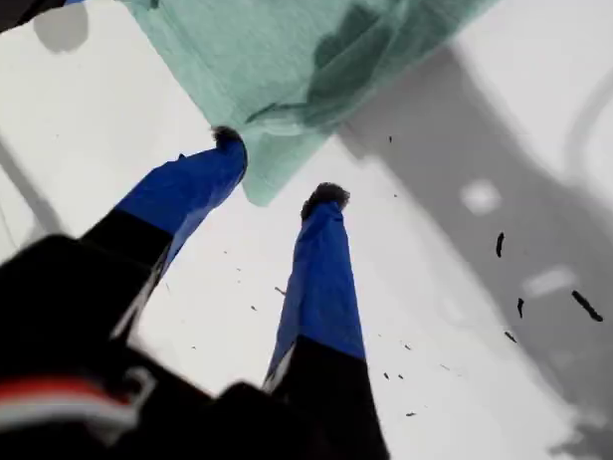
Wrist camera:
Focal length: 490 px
Operator: Roughly how far is the t-shirt at pixel <287, 50> from the point at <553, 246> in the actual scene?
[A] 5.9 inches
[B] 4.1 inches
[C] 8.4 inches
[D] 2.9 inches
Robot: A
Operator: What's the front-to-back distance from the point at <598, 423> to the point at <264, 273>, relative to the camera?
[A] 2.9 inches
[B] 4.6 inches
[C] 1.9 inches
Robot: A
Operator: Quick one: depth of the t-shirt at pixel <287, 50>?
[A] 9.2 inches
[B] 13.8 inches
Robot: A
Operator: From the viewpoint of this shot, is the point at <579, 357> under 4 inches away?
[A] No
[B] Yes
Robot: A
